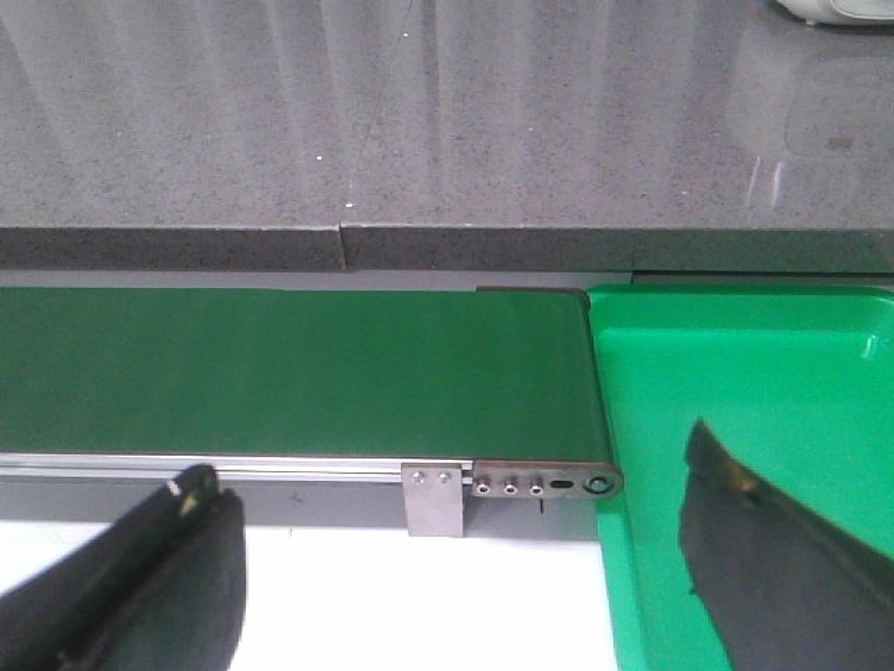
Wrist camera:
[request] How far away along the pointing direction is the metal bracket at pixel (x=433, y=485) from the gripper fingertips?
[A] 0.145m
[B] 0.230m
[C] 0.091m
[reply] [B] 0.230m
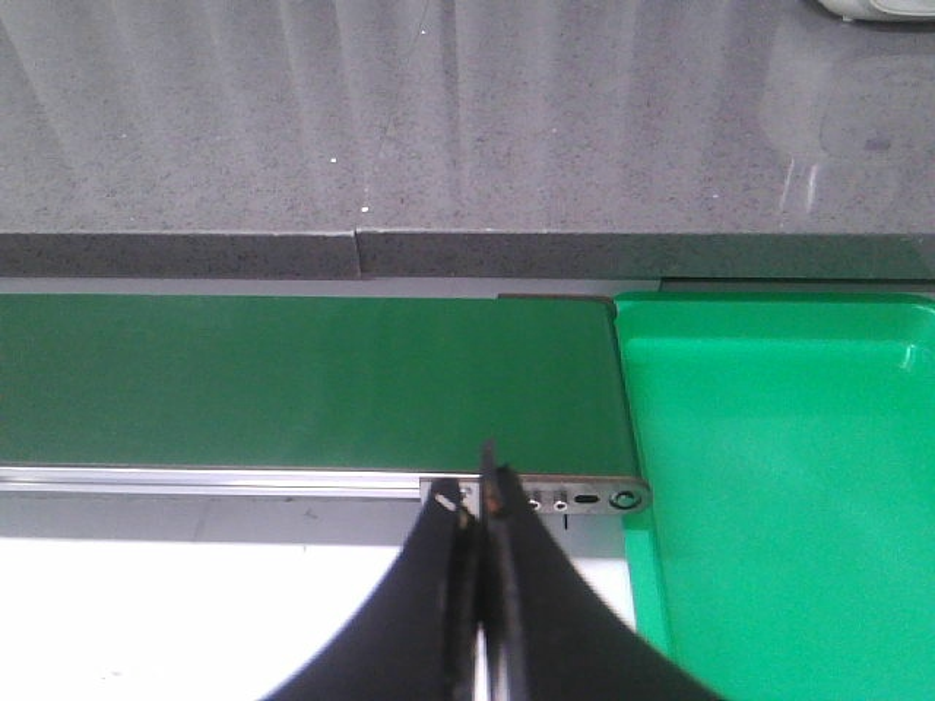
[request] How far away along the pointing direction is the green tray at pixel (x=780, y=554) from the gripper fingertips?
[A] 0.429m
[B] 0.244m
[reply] [B] 0.244m
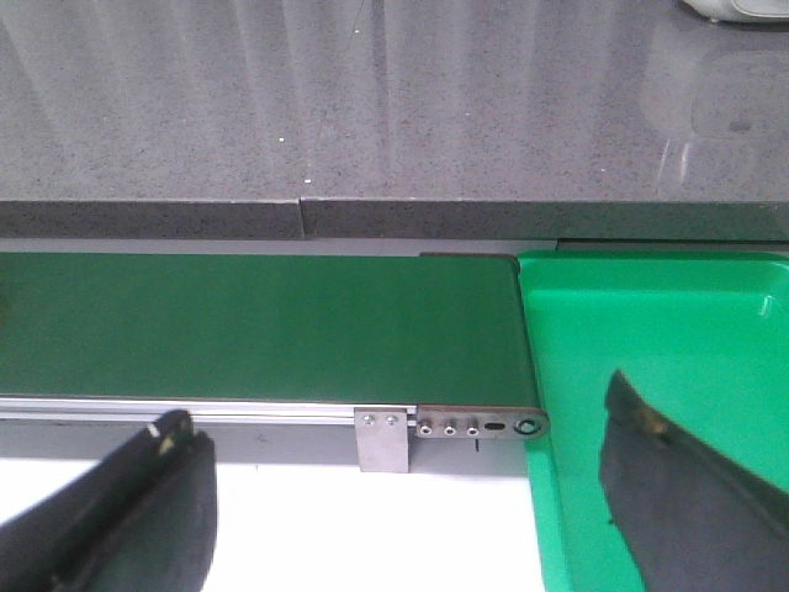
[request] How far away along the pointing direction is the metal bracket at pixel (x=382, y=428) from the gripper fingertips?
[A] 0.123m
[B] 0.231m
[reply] [B] 0.231m
